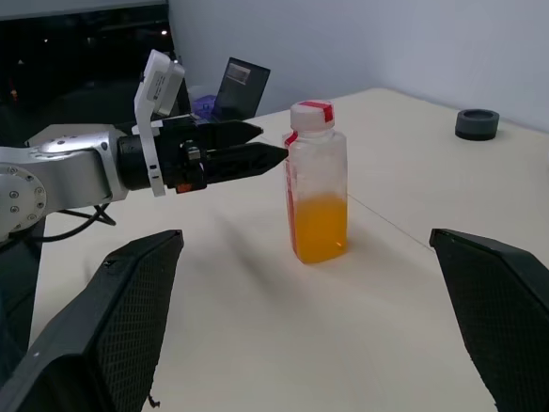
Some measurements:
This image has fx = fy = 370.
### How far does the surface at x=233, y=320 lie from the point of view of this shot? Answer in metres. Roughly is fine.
Approximately 0.33 m.

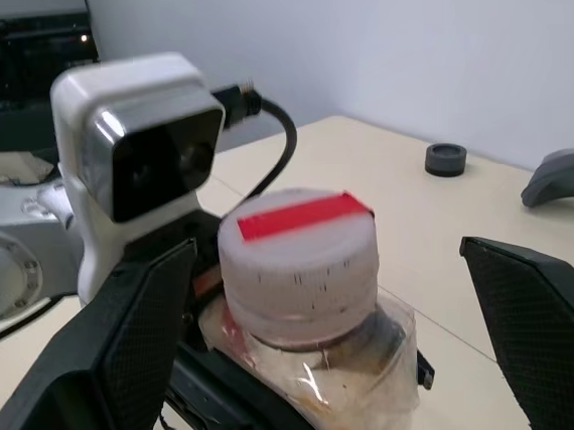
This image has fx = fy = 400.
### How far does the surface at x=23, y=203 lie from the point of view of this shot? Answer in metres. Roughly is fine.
Approximately 0.20 m.

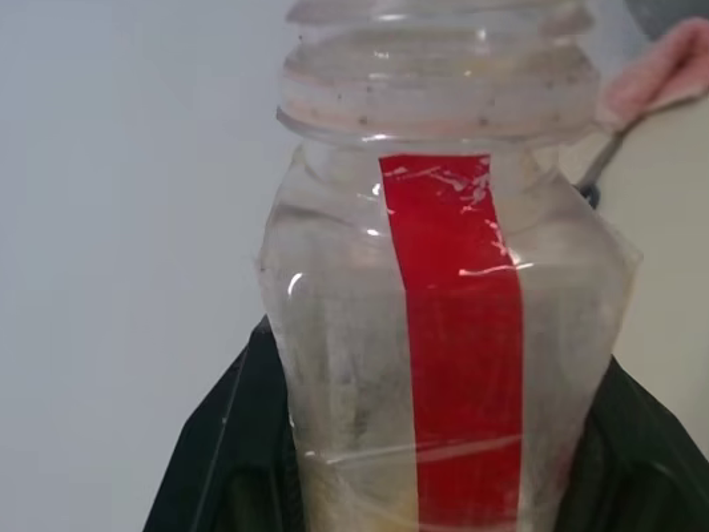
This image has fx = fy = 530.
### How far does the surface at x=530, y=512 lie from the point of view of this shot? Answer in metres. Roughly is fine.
Approximately 0.07 m.

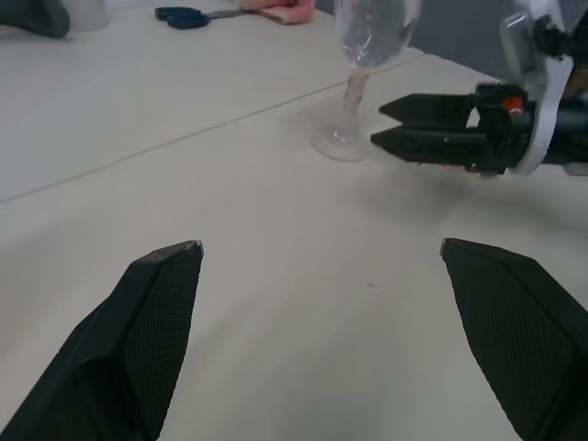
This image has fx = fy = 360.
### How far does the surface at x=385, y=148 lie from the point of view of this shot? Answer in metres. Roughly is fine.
Approximately 0.27 m.

